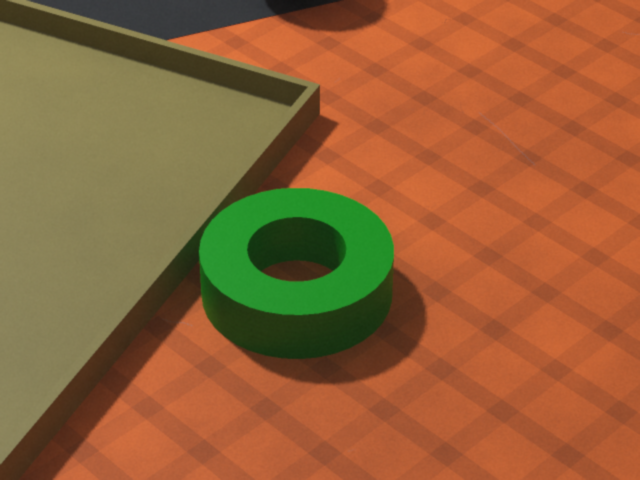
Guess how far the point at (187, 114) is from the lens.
roughly 25.6 in
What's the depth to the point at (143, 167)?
roughly 24.6 in
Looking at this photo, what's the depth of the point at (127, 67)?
roughly 26.5 in
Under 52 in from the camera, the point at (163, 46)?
yes
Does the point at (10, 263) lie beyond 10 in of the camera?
yes
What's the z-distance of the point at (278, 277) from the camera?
roughly 23.1 in
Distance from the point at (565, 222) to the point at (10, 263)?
roughly 7.5 in
